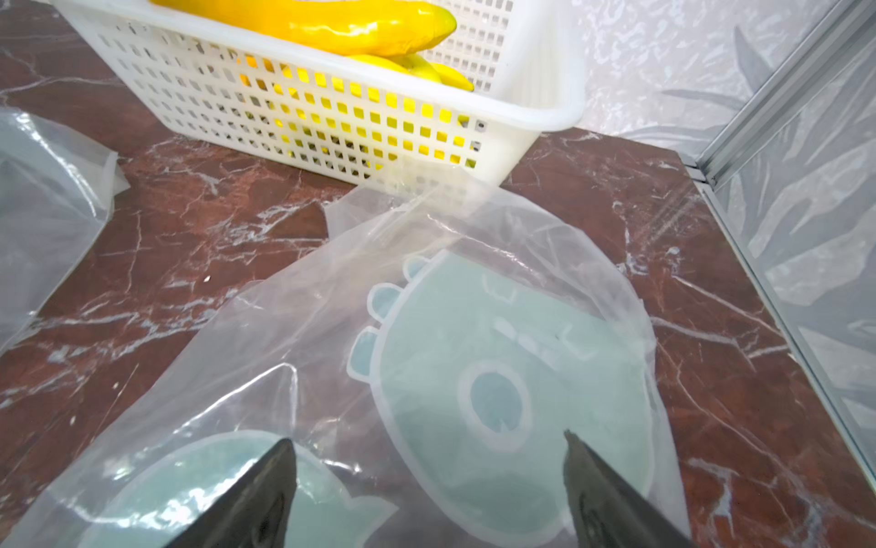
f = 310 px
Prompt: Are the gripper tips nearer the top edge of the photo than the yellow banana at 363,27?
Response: no

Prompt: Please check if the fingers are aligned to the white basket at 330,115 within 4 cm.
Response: no

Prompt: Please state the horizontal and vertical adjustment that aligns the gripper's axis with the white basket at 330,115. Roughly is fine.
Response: 7 cm to the left and 9 cm up

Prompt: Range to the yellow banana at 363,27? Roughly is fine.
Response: 22 cm

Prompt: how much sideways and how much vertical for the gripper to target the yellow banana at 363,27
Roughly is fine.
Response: 5 cm to the left and 14 cm up

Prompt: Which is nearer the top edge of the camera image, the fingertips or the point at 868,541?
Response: the fingertips

